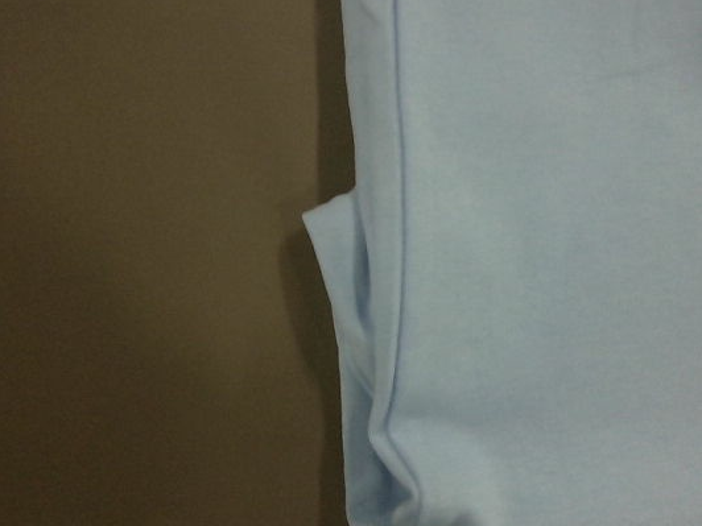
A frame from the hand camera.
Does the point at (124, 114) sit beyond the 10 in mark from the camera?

No

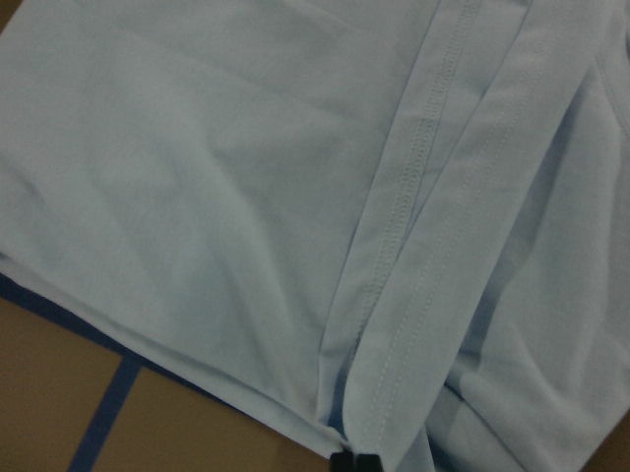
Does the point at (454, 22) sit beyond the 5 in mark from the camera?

Yes

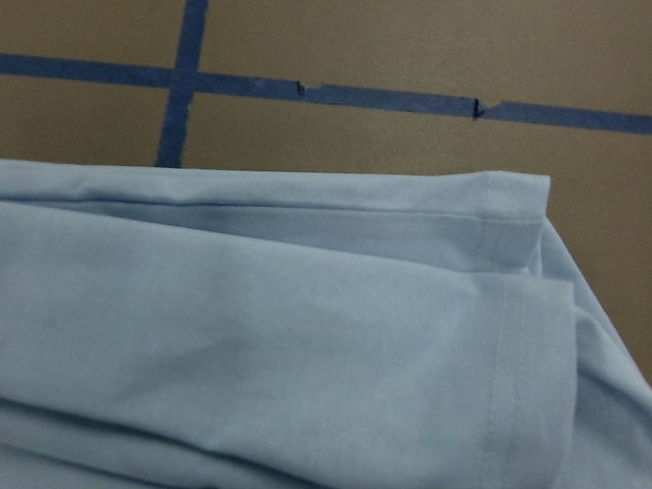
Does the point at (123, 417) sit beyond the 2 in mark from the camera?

Yes

